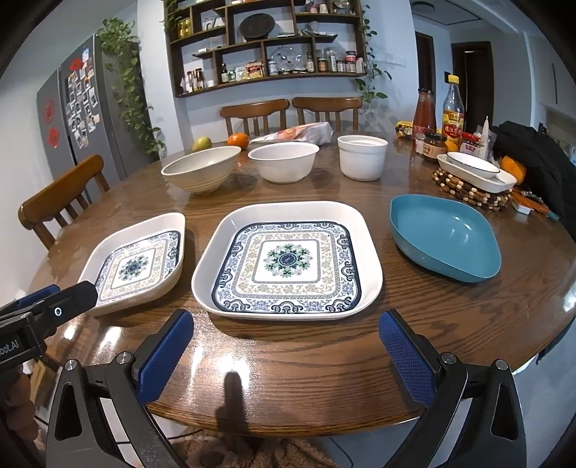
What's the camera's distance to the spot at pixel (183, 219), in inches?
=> about 9.4 inches
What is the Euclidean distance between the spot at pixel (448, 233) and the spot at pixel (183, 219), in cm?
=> about 30.8 centimeters
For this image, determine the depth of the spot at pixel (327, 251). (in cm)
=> about 20.1 centimeters
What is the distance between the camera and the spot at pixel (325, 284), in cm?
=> about 17.0 centimeters
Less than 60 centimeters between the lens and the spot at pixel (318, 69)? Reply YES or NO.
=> NO
